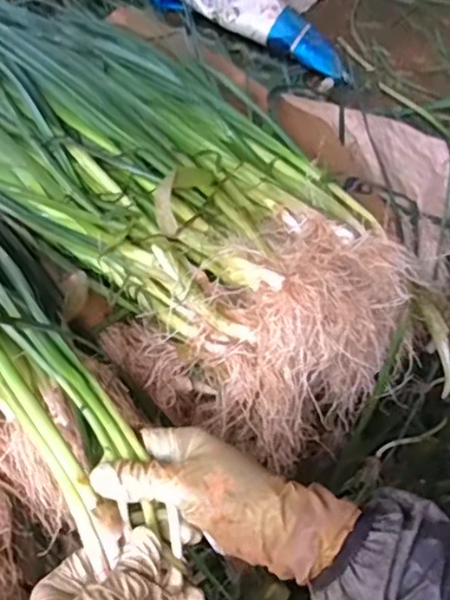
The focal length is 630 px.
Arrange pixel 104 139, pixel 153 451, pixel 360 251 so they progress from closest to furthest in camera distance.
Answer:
pixel 153 451 < pixel 360 251 < pixel 104 139

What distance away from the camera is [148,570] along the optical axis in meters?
0.339

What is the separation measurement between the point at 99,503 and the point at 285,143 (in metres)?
0.471

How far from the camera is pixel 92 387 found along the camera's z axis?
40.6 cm

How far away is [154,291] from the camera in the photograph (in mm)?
540

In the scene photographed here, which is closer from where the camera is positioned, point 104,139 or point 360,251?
point 360,251

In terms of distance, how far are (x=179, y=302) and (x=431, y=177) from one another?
761 millimetres

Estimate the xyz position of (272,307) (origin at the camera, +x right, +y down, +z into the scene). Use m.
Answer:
(0.036, 0.007, 0.493)

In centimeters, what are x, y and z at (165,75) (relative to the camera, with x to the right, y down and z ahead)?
(-7.1, -25.3, 75.6)

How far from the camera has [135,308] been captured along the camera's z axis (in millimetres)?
544

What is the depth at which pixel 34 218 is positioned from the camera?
580mm

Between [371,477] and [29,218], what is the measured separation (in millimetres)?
511

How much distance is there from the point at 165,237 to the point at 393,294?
19.6 cm

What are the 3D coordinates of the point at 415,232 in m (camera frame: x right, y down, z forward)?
(0.231, -0.078, 0.816)

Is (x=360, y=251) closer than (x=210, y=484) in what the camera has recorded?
No

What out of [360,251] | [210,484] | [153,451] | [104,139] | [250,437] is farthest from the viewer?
[104,139]

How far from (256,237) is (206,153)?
5.46 inches

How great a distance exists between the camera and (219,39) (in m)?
1.559

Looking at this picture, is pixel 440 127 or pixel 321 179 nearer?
pixel 321 179

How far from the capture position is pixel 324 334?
1.601ft

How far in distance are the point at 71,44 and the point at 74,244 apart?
32.9 cm

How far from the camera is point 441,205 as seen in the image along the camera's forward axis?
1.141m

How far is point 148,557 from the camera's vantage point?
0.343 meters
